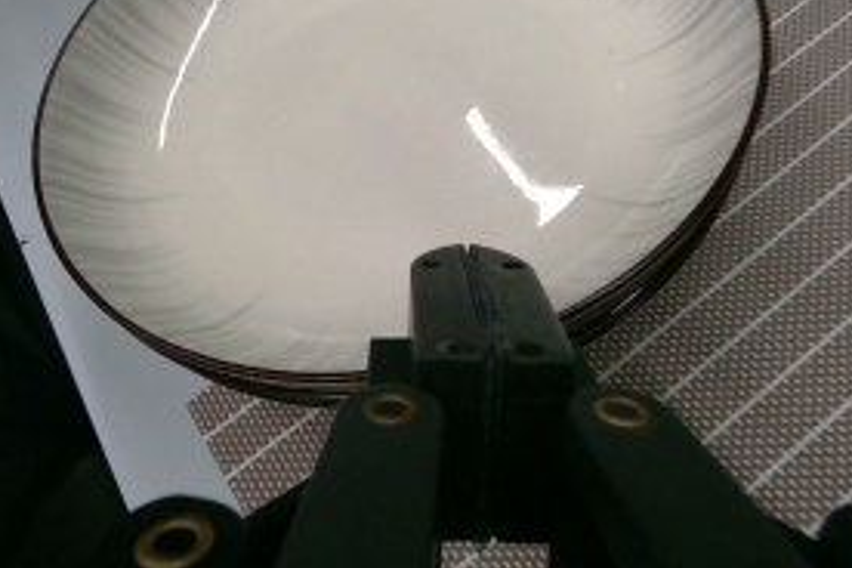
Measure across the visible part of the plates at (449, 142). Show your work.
Actual size ≈ 17.3 cm
Opposite edges: (38, 142), (745, 142)
Size in the image = 745 - 38 = 707 px
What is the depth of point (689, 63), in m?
0.17
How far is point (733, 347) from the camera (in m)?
0.16
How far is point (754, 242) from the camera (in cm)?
17.5
